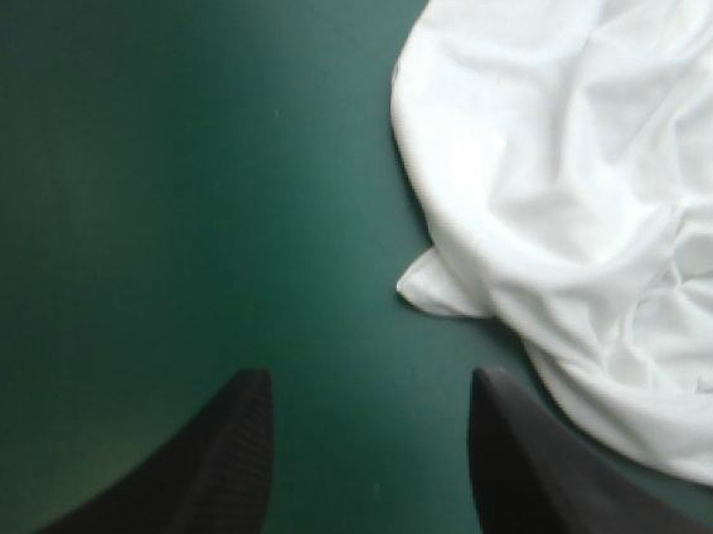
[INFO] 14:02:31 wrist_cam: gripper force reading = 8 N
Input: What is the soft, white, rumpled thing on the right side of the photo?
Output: It is a piece of white cloth.
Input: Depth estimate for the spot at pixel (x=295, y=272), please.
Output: 397 millimeters
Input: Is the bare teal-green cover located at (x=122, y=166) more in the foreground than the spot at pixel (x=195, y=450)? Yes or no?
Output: No
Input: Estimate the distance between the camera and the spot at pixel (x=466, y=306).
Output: 382 millimeters
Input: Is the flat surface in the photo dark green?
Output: Yes, the flat surface is dark green.
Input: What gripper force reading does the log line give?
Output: 8 N
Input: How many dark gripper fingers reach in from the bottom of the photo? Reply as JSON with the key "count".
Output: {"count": 2}
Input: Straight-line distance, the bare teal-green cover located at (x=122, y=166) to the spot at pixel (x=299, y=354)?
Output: 178 millimeters
